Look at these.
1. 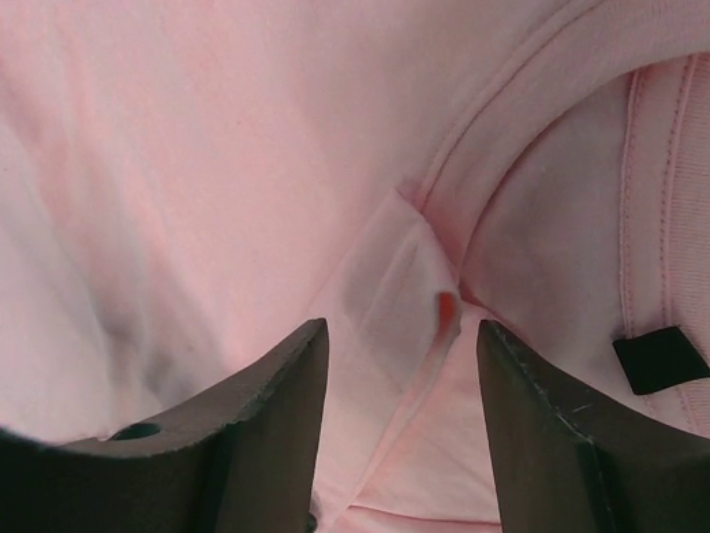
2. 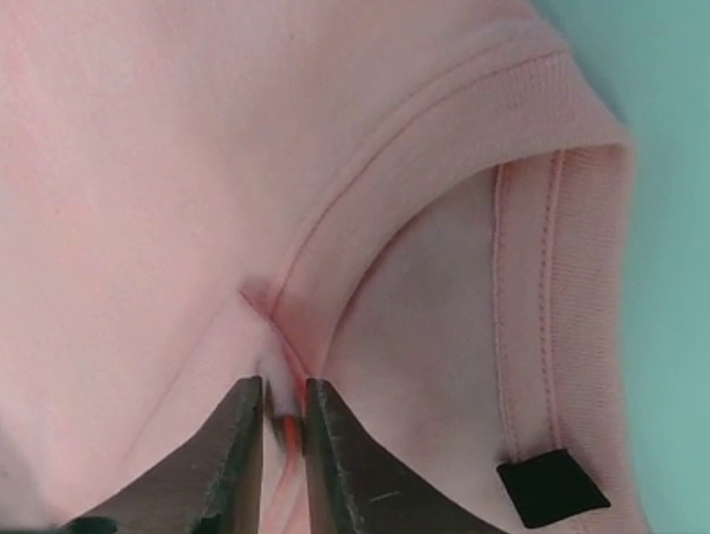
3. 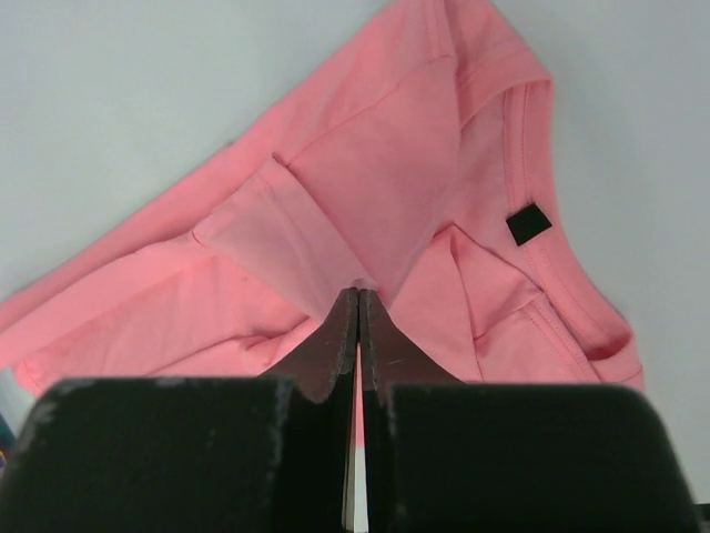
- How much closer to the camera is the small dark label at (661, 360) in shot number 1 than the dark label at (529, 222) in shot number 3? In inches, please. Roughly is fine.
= 4
